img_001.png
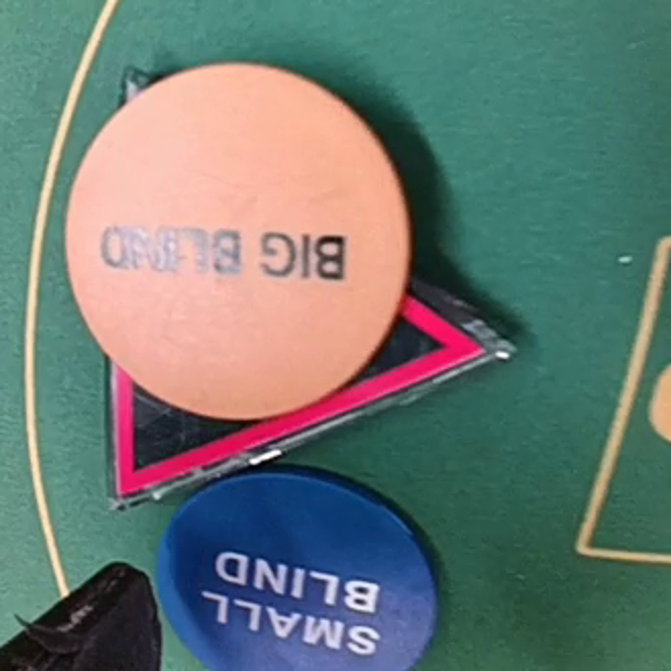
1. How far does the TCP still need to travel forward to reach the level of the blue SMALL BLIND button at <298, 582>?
0.9cm
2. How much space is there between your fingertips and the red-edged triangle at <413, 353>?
3.9cm
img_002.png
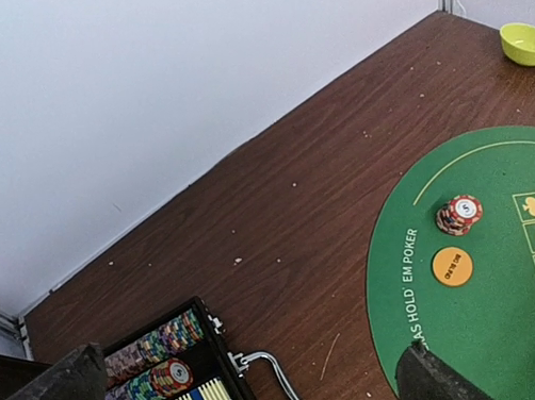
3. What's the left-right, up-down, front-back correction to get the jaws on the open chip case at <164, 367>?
left 9.6cm; down 24.4cm; forward 17.2cm
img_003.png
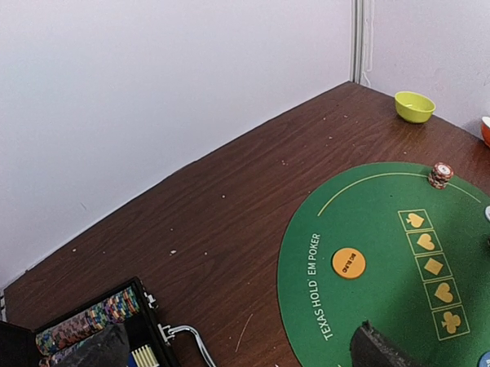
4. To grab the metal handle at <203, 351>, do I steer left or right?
left
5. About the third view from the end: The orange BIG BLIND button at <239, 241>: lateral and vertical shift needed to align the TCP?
left 2.6cm; up 5.2cm
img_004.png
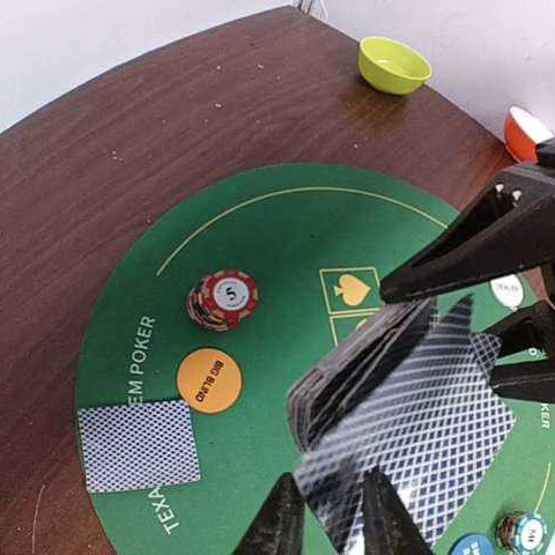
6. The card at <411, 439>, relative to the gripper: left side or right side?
right
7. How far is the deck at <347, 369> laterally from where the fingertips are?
right 0.4cm
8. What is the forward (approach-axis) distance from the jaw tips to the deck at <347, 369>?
2.9cm
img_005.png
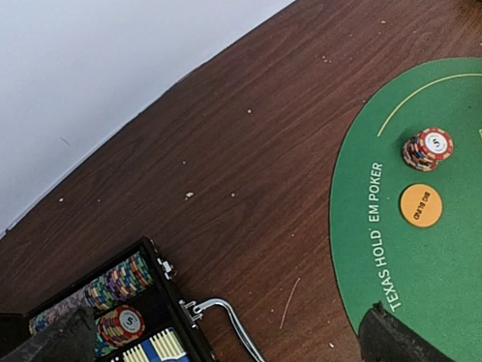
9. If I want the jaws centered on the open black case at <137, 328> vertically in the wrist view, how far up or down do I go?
down 20.2cm
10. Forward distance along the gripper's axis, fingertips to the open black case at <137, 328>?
14.0cm
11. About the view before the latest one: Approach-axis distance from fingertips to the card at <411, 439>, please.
1.8cm
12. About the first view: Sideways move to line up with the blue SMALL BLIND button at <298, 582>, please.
left 2.2cm
